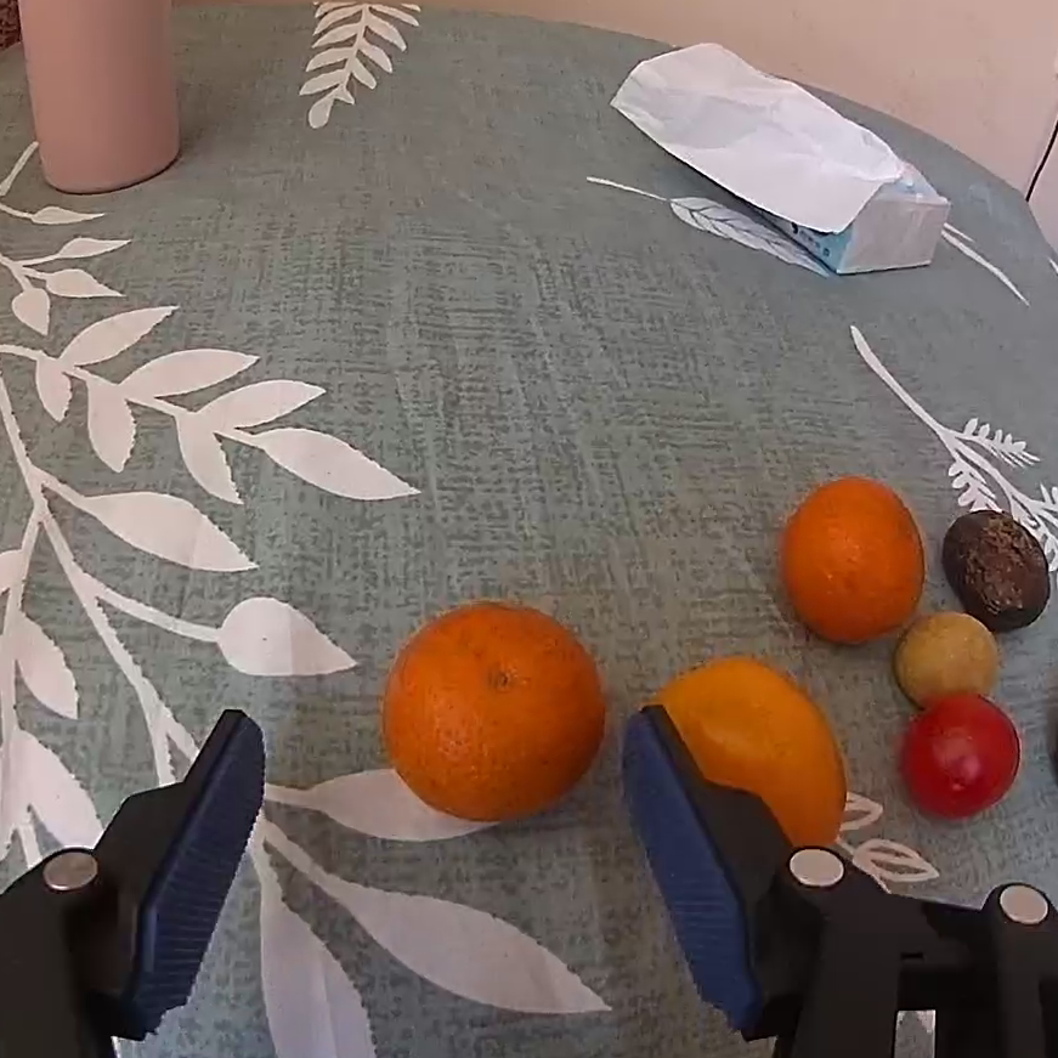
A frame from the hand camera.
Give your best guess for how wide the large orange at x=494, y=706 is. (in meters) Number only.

0.037

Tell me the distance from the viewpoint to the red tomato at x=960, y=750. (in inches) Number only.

5.0

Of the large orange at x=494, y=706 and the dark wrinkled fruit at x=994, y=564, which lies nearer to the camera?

large orange

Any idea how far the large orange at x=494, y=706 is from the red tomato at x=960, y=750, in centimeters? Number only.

10.5

